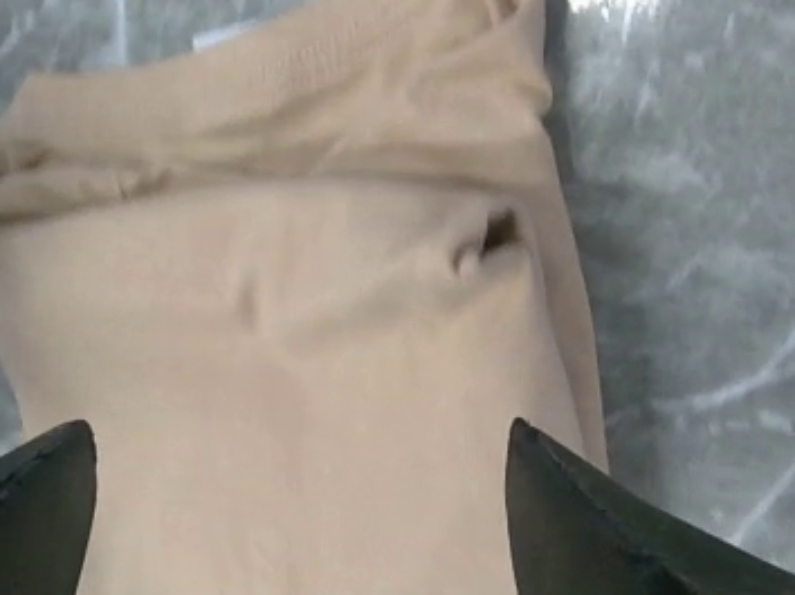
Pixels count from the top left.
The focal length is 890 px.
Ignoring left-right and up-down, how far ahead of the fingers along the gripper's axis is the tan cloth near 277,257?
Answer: 0.098 m
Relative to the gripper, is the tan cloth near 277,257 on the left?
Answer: yes
